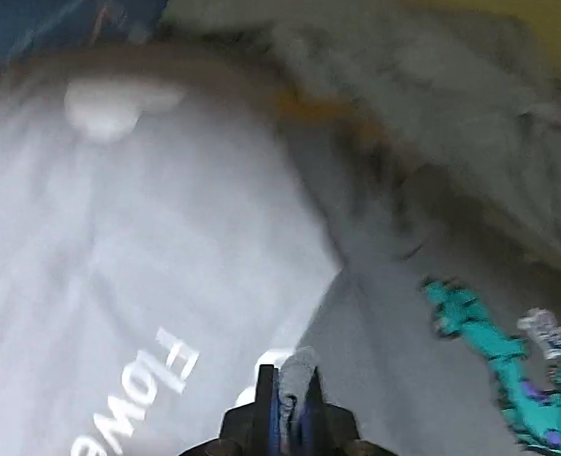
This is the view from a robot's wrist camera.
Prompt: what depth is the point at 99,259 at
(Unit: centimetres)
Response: Looks like 17.8 centimetres.

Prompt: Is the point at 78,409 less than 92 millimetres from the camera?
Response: no

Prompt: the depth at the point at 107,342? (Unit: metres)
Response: It's roughly 0.145 metres from the lens.

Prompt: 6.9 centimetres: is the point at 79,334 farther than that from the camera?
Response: yes

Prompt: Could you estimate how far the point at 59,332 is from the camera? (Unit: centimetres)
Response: Approximately 13.9 centimetres.

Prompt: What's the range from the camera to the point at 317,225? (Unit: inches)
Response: Its depth is about 10.5 inches.

